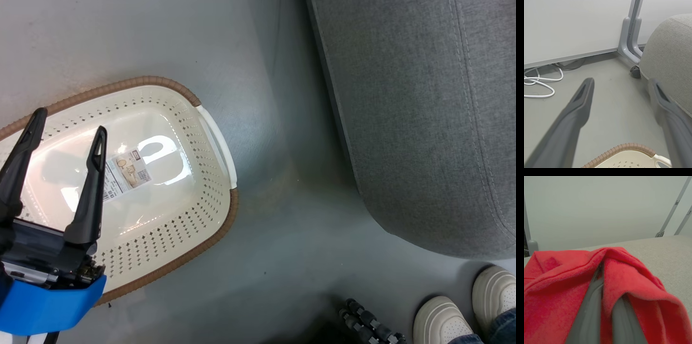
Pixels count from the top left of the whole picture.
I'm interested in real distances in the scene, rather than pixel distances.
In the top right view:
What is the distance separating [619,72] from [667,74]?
0.318 metres

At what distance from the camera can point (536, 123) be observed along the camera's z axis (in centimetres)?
47.5

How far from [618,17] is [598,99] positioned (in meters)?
0.376

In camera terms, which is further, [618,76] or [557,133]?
[618,76]

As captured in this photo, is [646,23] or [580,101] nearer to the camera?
[580,101]

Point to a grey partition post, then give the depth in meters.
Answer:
(633, 38), 0.741 meters

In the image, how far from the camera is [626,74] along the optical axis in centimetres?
70.9

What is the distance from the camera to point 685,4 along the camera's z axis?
0.806 m

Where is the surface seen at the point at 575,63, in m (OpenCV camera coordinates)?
(-0.155, -0.098, 0.710)

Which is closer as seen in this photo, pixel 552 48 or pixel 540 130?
pixel 540 130

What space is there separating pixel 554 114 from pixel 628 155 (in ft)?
1.002

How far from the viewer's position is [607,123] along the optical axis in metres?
0.498

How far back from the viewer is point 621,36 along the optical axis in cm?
71.2

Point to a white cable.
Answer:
[535,83]

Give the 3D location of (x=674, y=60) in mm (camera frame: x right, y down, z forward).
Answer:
(190, -68, 394)

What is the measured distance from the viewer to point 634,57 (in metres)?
0.708

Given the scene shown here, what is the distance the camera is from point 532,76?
61.4 centimetres

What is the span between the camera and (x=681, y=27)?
374mm

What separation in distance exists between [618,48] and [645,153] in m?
0.575
